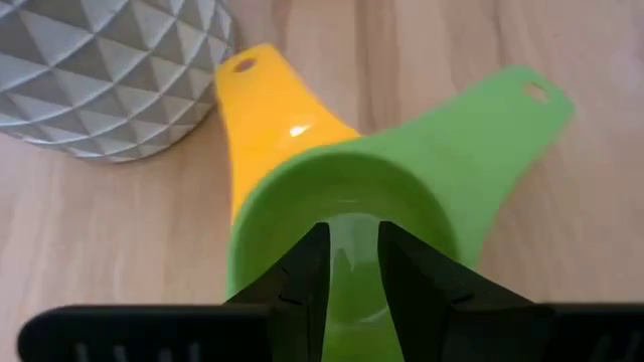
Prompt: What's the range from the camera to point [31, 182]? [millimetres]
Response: 175

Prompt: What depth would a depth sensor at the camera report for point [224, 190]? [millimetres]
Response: 160

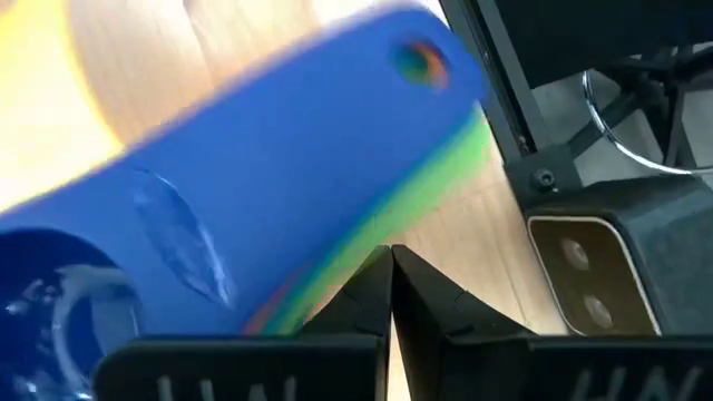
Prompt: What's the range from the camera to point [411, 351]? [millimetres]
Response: 82

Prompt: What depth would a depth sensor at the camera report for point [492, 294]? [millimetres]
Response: 126

